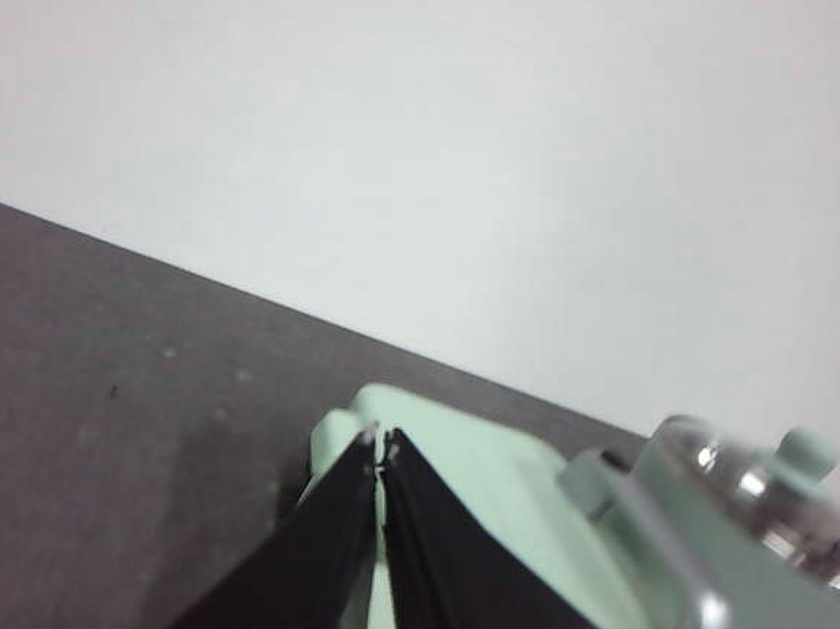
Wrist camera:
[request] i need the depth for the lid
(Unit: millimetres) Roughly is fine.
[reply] 413 mm
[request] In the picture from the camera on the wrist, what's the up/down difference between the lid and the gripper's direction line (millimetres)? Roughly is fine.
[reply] down: 189 mm
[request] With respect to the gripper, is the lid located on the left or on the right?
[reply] right
